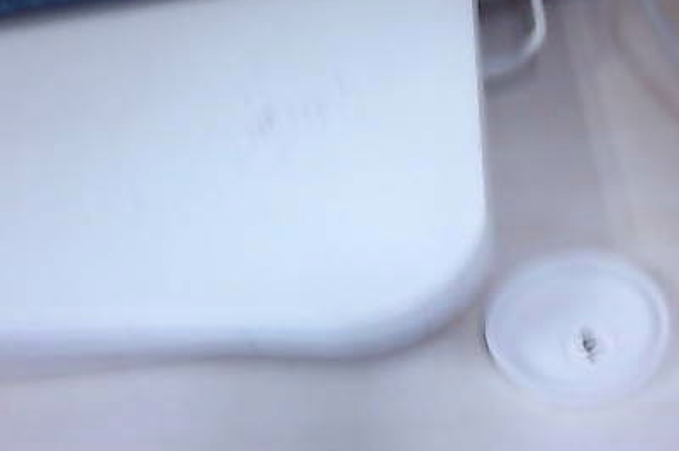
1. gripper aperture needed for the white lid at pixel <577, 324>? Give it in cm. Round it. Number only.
7
